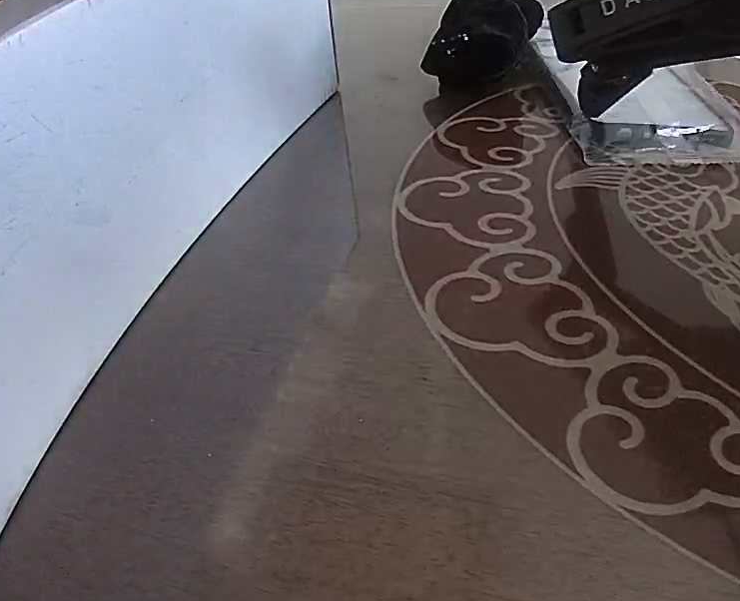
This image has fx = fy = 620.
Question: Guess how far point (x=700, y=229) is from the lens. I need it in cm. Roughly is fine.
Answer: approx. 20 cm

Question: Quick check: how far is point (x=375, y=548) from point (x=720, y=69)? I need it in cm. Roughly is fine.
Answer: approx. 37 cm

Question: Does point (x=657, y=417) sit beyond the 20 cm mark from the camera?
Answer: no

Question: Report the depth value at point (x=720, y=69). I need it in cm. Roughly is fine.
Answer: approx. 33 cm

